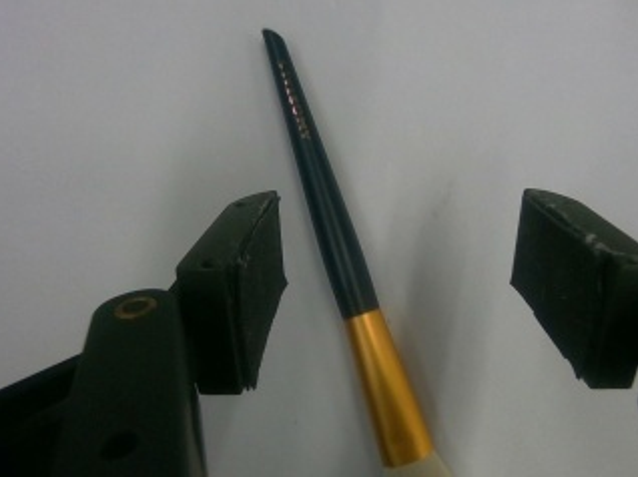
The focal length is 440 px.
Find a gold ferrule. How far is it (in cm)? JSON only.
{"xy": [402, 437], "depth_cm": 12.9}
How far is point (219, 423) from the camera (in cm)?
13.7
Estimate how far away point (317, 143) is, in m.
0.15
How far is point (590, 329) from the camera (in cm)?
7.7
